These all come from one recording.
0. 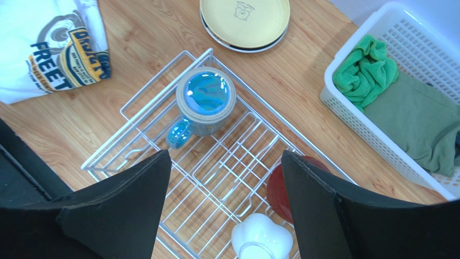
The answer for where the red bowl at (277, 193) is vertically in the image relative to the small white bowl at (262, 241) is up.
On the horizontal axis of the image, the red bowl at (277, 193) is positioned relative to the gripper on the right.
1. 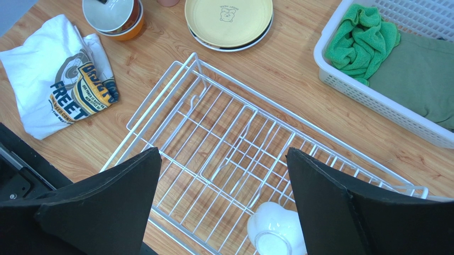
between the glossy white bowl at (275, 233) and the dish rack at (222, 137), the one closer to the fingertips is the glossy white bowl.
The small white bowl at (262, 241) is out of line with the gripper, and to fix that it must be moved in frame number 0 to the left.
